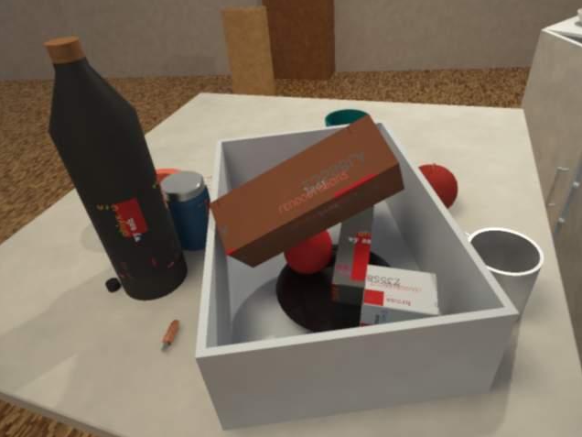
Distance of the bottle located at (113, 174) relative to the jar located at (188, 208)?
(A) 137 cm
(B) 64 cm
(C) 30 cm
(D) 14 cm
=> D
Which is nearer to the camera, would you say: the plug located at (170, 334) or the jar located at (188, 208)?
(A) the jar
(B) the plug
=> B
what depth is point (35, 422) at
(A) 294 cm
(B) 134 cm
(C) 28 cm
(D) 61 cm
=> B
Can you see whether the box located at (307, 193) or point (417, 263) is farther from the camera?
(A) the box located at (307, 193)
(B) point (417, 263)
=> B
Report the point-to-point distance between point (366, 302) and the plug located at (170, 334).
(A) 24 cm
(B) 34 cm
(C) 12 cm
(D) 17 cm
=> A
